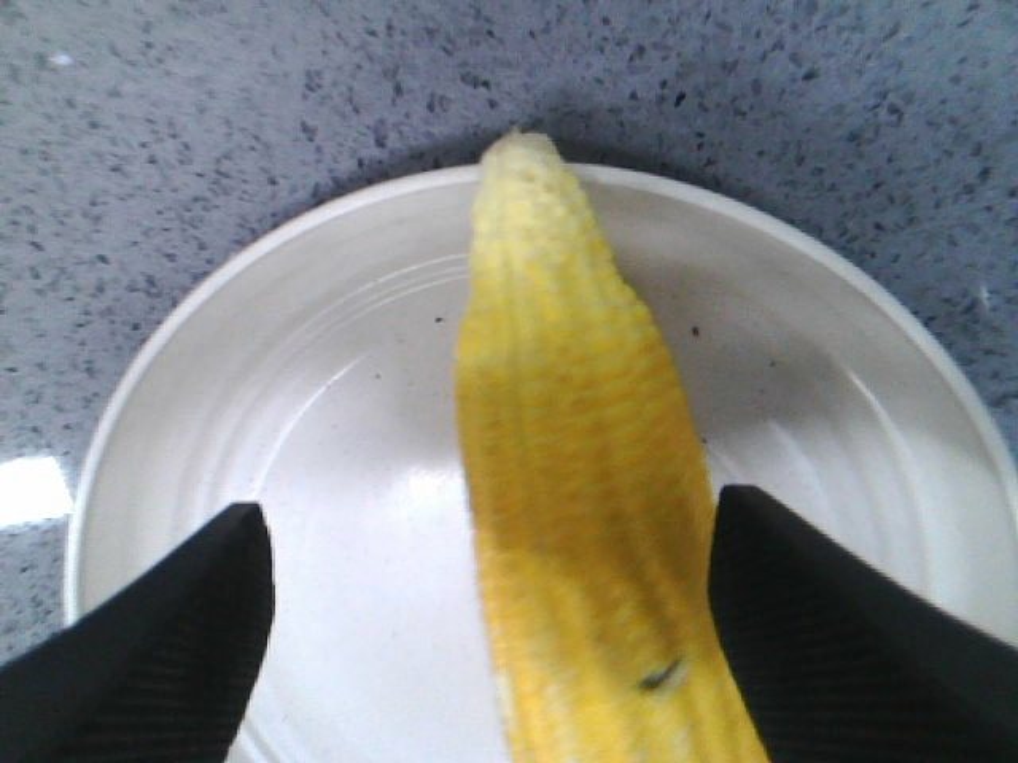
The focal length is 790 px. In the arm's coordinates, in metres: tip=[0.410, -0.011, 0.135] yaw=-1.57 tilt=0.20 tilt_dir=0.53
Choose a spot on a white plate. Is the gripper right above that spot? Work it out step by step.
White plate: pixel (288, 399)
Going straight down, the gripper lands at: (498, 511)
Error right in the picture ≈ -0.050 m
Error up in the picture ≈ 0.007 m
Picture right, in the arm's axes = (cos(yaw), sin(yaw)) = (cos(-1.57), sin(-1.57)) = (0.001, -1.000)
Picture up, in the arm's axes = (-sin(yaw), cos(yaw)) = (1.000, 0.001)
Move = error right · picture right + error up · picture up = -0.050 · (0.001, -1.000) + 0.007 · (1.000, 0.001) = (0.007, 0.050) m
Goal = tip + move = (0.410, -0.011) + (0.007, 0.050) = (0.417, 0.039) m
Distance to move = √(0.007² + 0.050²) = 0.050 m
Lined up (within 0.02 m)? 0.050 ≥ 0.02, so no
